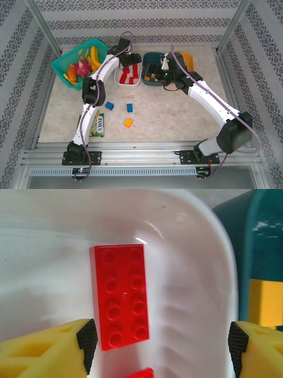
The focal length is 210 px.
**For the white tub at x=196, y=285, what's the left/right correction for the gripper?**
2.0 cm right

**How far ahead, along the approach direction, is the white tub at x=196, y=285 from the gripper fingers?**
Approximately 3.3 cm

**Please tell me if, in the camera image, the end effector must shift up or down to be aimed at the teal tub at x=248, y=233.**
Up

